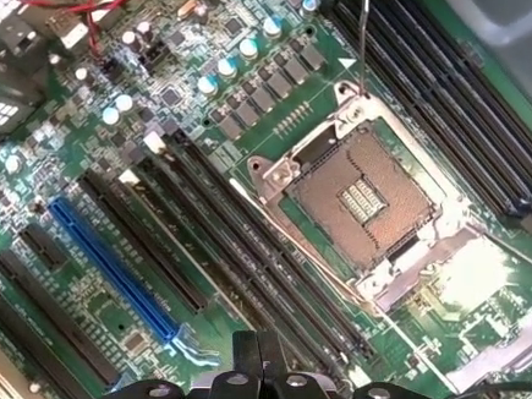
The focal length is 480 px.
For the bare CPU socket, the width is two inches.
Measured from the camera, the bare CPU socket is nine inches away.
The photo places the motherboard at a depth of nine inches.
